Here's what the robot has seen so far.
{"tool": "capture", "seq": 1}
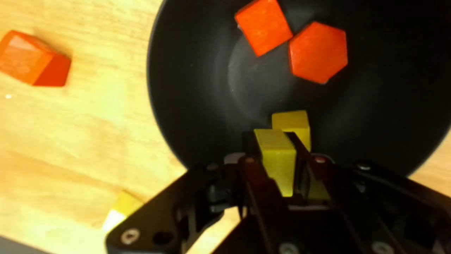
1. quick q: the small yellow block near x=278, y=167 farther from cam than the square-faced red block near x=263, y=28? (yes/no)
No
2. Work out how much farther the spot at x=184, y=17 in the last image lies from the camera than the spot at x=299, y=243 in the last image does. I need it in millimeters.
78
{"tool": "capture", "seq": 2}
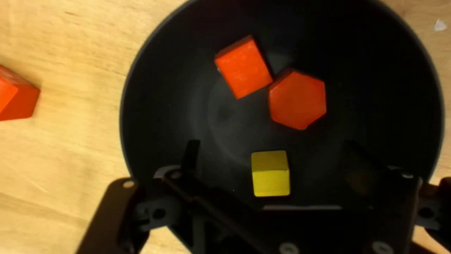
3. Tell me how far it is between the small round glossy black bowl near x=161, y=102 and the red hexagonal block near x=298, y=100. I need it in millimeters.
89
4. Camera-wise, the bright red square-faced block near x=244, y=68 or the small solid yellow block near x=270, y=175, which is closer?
bright red square-faced block
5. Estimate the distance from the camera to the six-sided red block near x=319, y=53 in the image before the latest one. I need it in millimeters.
172
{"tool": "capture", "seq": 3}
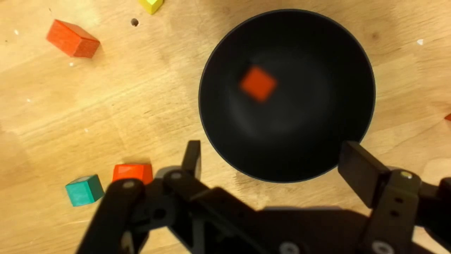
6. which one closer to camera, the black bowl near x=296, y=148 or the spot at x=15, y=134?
black bowl near x=296, y=148
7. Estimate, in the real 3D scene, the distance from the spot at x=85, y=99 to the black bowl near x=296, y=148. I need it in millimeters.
281
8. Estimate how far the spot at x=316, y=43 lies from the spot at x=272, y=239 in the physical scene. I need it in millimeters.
253
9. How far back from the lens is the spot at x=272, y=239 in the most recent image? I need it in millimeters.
71
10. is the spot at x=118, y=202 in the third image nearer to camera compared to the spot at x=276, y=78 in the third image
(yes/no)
Yes
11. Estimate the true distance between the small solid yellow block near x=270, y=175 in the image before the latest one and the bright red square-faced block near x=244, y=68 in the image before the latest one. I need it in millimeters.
80
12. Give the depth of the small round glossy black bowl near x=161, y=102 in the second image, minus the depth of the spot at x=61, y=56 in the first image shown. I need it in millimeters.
-60
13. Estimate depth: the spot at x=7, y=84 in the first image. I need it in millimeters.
256
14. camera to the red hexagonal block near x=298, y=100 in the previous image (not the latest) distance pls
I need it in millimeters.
171
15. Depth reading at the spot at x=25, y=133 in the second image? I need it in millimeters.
235
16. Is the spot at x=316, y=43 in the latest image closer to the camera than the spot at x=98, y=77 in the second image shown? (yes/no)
No
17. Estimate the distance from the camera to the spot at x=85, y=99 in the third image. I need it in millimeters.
346
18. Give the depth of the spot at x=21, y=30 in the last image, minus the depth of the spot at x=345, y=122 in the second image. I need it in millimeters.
153
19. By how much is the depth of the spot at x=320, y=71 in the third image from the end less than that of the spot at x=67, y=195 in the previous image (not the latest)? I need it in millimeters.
76
